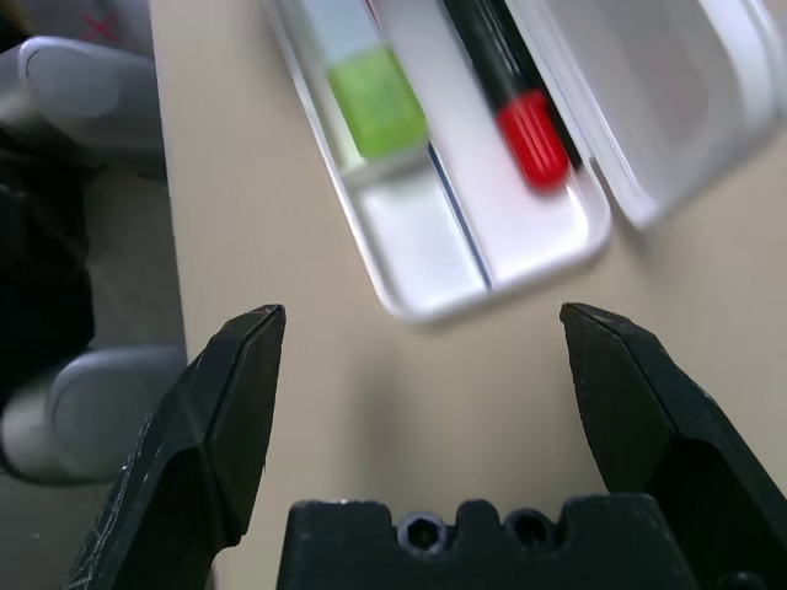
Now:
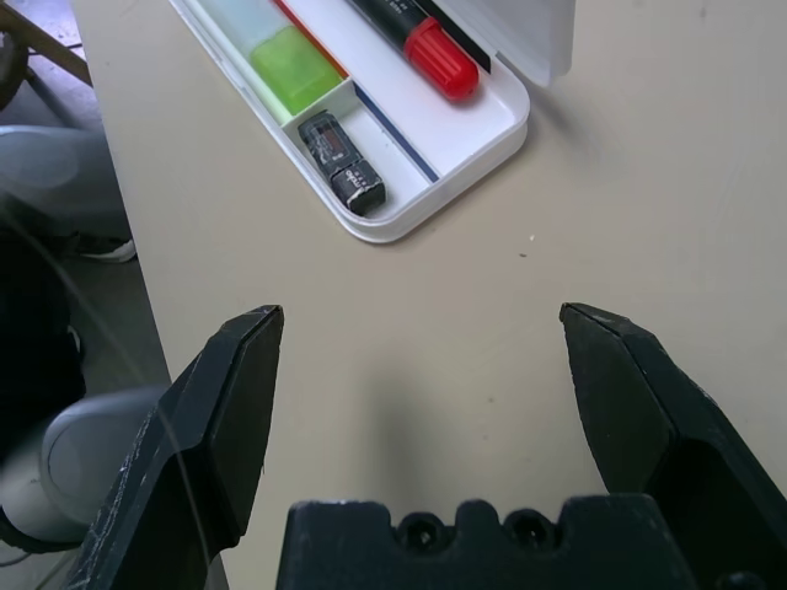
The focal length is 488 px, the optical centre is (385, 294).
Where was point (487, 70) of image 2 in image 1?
[575, 169]
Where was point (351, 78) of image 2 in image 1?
[432, 138]
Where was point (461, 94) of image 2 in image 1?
[544, 185]
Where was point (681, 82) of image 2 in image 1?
[779, 226]
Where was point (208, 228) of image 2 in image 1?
[251, 262]
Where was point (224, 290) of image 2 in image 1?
hidden
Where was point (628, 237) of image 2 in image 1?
hidden
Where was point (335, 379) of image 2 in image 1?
[353, 454]
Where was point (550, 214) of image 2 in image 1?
hidden
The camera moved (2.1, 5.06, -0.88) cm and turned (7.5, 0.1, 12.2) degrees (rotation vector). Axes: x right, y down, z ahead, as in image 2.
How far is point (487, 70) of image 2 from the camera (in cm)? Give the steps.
In image 1: (575, 169)
Lens distortion: small
Corrected for the turn = (575, 169) rotated by (-7.5, -0.1, -12.2) degrees = (545, 199)
Parallax in y = 199 − 70 = 129 px
Pixels from centre = 199 − 294 = -95 px
Depth = (focal length × move down − pixels from centre × move ahead) / parallax = (488 × 5.06 − (-95) × (-0.88)) / 129 = (2469.28 − 83.6) / 129 = 2385.68 / 129 = 18.5 cm
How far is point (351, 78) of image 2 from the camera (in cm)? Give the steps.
In image 1: (432, 138)
Lens distortion: small
Corrected for the turn = (432, 138) rotated by (-7.5, -0.1, -12.2) degrees = (403, 199)
Parallax in y = 199 − 78 = 121 px
Pixels from centre = 199 − 294 = -95 px
Depth = (focal length × move down − pixels from centre × move ahead) / parallax = (488 × 5.06 − (-95) × (-0.88)) / 121 = (2469.28 − 83.6) / 121 = 2385.68 / 121 = 19.7 cm
